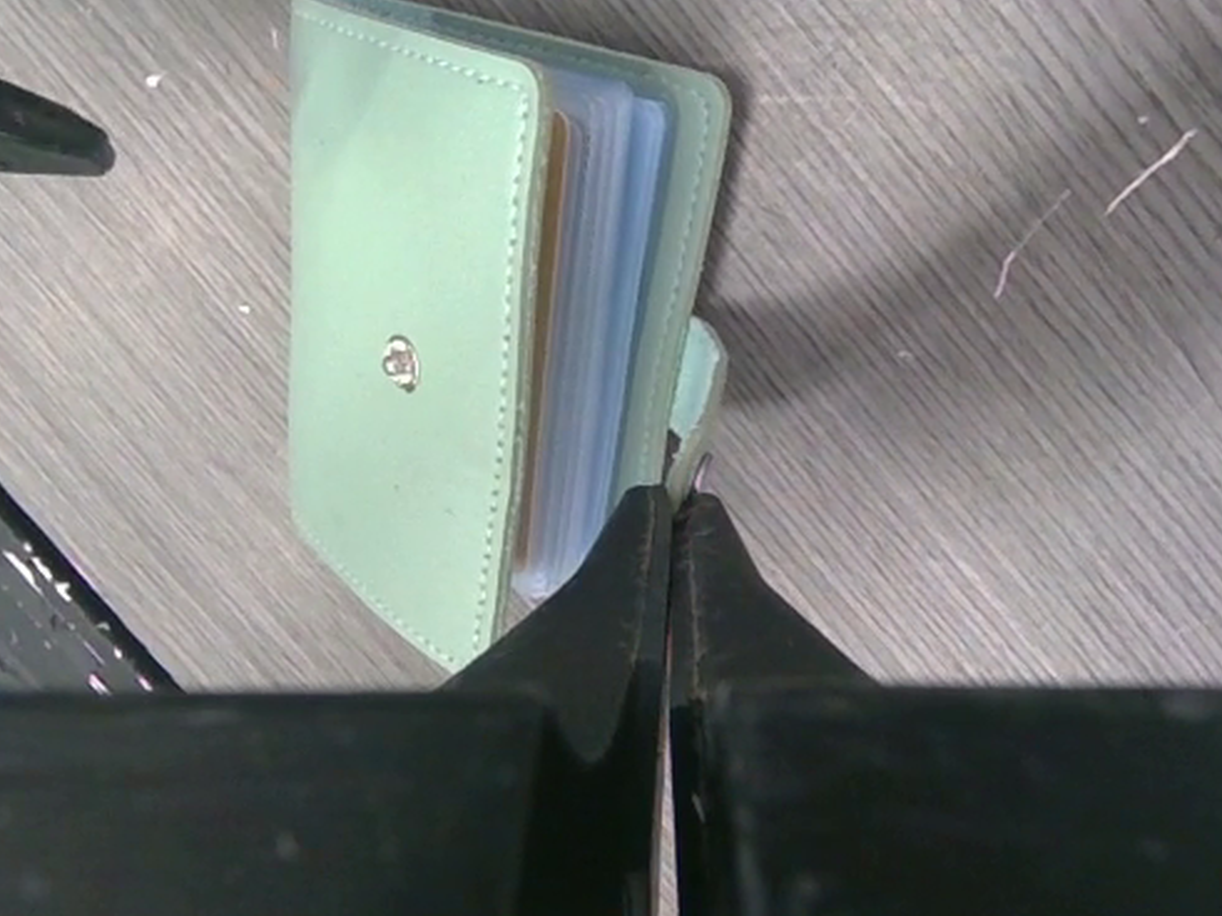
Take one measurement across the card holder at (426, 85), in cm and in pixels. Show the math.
True span ≈ 9.6 cm
Edge pixels: (506, 589), (510, 29)
Span in the image = √((510 − 506)² + (589 − 29)²) = 560 px
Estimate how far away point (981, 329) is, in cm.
18.0
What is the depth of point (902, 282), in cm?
18.1
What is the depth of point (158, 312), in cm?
24.1
